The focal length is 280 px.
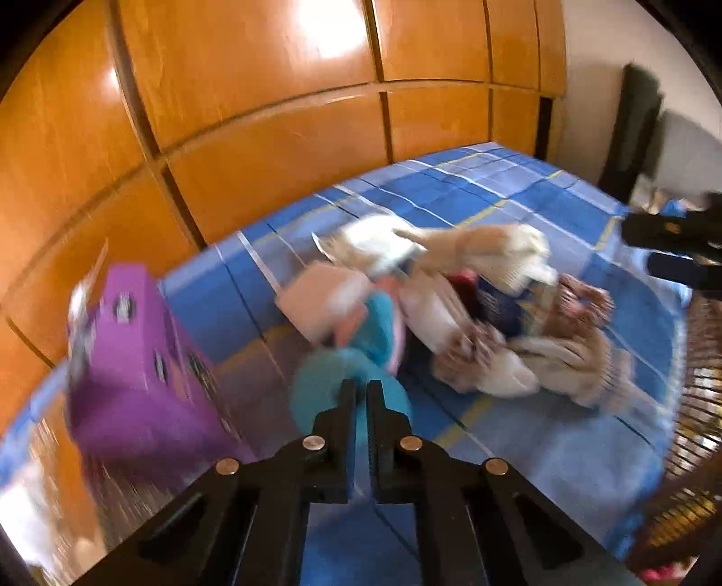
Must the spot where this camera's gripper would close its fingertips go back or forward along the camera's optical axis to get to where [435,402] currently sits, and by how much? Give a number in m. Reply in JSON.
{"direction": "forward", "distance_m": 0.052}

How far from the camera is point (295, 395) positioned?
147 millimetres

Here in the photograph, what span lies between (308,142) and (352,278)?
0.303 m

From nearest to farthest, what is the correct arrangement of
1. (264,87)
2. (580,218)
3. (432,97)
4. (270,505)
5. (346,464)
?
(270,505) < (346,464) < (264,87) < (580,218) < (432,97)

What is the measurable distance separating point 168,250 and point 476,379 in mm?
421

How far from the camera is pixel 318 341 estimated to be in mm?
209

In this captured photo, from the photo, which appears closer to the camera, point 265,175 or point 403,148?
point 265,175

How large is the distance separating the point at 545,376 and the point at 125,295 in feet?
0.860

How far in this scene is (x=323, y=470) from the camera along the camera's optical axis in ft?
0.225

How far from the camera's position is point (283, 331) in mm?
238

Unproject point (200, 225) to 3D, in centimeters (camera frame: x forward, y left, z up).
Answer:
(35.1, 23.7, 13.3)

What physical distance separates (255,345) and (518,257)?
0.700 ft

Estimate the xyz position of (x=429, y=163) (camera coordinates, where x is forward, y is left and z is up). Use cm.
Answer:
(45.7, -13.3, 28.5)

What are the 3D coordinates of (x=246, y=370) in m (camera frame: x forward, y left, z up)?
(0.216, 0.094, -0.047)

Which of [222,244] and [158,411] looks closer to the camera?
[158,411]

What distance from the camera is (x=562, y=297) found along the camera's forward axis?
162 millimetres

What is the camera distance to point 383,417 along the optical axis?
0.301ft

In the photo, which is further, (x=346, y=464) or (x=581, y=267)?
(x=581, y=267)

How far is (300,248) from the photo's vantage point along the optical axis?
1.033 ft

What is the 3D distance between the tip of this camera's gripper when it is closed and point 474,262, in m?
0.094

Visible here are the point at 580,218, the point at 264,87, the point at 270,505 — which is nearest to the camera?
the point at 270,505

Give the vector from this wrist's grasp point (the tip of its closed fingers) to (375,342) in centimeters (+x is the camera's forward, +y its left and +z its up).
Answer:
(2.0, -0.9, 2.0)

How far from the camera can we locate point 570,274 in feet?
0.799

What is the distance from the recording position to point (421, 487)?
0.061 m

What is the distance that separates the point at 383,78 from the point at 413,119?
11.7 centimetres

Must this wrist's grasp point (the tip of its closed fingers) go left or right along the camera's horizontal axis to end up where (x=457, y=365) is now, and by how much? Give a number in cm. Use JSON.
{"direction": "right", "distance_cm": 6.2}

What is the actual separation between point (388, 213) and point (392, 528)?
1.104 feet
